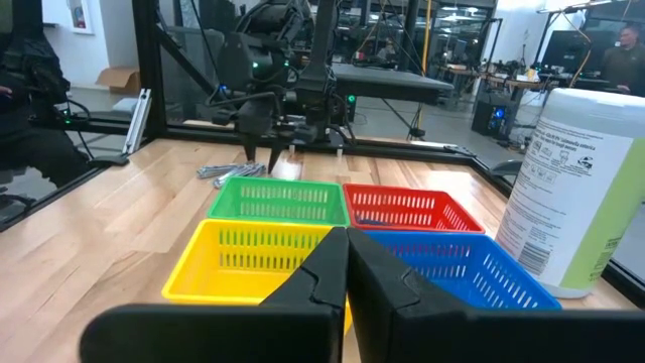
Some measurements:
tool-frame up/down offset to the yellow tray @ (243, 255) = Down 13.4 centimeters
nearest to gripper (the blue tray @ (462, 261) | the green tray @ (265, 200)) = The blue tray
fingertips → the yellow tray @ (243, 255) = 25.6 centimeters
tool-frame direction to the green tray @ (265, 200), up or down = Down
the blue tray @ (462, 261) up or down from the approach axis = Down
